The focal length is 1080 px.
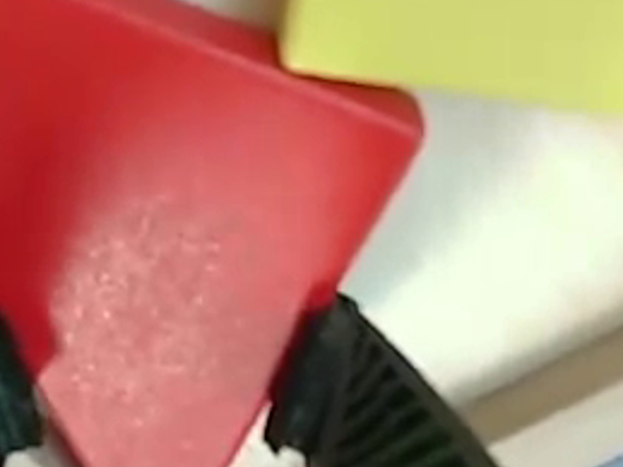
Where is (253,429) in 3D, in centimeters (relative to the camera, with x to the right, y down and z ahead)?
(-0.7, 2.4, 13.6)

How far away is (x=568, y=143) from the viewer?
0.374ft

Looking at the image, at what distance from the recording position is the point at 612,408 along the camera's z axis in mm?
128

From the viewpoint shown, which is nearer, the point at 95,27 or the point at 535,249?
the point at 95,27

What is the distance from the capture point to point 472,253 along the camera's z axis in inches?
4.76

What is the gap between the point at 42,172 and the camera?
106mm

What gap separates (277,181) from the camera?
0.358 feet

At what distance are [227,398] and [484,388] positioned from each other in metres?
0.030

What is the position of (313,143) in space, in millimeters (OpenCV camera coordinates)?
(0, -9, 107)

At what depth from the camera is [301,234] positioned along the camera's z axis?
0.367 ft

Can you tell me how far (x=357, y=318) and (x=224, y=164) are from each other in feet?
0.071

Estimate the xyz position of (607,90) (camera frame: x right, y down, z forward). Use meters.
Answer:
(0.028, -0.014, 0.107)

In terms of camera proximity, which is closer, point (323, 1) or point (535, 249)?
point (323, 1)

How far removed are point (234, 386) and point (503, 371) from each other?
31mm

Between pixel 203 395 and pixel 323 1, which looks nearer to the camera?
pixel 323 1

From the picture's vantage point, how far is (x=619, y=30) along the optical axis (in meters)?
0.104

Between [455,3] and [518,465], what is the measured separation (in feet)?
0.187

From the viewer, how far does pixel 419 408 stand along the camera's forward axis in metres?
0.104

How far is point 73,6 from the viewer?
0.098 meters
